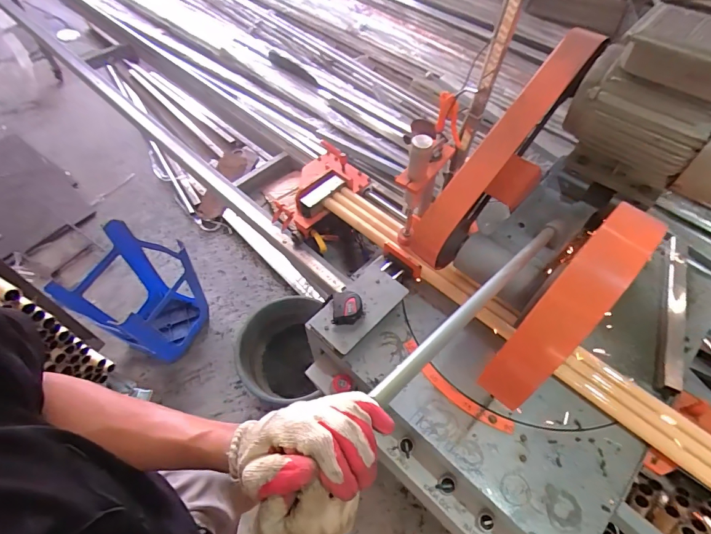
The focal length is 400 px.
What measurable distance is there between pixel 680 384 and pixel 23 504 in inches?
37.33

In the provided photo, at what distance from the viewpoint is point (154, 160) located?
80.85 inches

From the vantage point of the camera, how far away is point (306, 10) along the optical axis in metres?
2.47

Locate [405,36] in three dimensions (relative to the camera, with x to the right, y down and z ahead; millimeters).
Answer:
(305, -1418, 2439)

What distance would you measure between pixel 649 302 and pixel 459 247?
45.4 cm

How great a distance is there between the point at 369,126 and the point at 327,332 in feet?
4.97

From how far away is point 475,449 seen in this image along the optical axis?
0.70 meters

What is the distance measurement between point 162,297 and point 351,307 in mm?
1062

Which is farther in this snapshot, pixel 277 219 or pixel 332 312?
pixel 277 219

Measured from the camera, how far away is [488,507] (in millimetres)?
715

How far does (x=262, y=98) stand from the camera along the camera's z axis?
2.26 metres

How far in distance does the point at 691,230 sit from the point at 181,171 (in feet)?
7.58

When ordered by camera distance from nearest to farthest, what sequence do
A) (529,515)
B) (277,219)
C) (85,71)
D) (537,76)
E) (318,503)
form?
1. (318,503)
2. (529,515)
3. (537,76)
4. (277,219)
5. (85,71)

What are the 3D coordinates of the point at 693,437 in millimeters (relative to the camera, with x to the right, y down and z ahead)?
(589, 297, 690)

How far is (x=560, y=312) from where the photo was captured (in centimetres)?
52.8

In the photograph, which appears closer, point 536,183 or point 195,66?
point 536,183

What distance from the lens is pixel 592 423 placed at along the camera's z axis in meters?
0.72

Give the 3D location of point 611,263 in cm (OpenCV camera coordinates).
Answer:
(33.6, -0.4, 52.2)

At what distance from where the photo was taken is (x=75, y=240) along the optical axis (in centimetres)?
177.5

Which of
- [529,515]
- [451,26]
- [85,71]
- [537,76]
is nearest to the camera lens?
[529,515]

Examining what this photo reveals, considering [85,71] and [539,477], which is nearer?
[539,477]

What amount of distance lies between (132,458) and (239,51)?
2.62 m

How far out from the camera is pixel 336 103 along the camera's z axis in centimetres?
220.9
